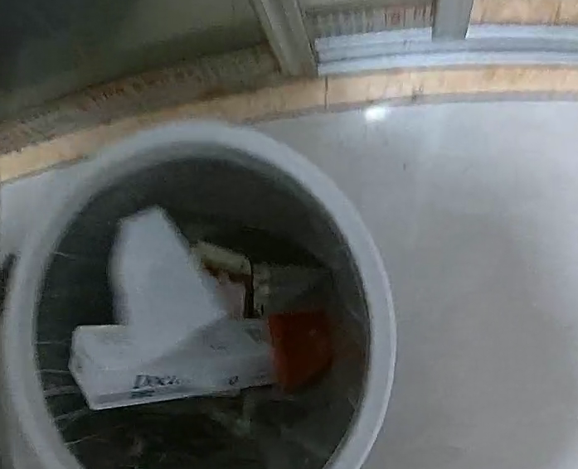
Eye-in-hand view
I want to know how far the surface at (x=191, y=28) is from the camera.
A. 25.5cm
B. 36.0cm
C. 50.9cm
C
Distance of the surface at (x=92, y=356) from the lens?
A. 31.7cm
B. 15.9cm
A
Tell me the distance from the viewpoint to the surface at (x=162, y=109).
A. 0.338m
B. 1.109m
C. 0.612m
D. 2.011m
C
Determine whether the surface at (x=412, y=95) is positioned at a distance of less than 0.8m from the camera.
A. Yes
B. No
A
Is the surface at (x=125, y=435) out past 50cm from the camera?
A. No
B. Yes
A
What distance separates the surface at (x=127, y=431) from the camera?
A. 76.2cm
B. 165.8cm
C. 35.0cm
C
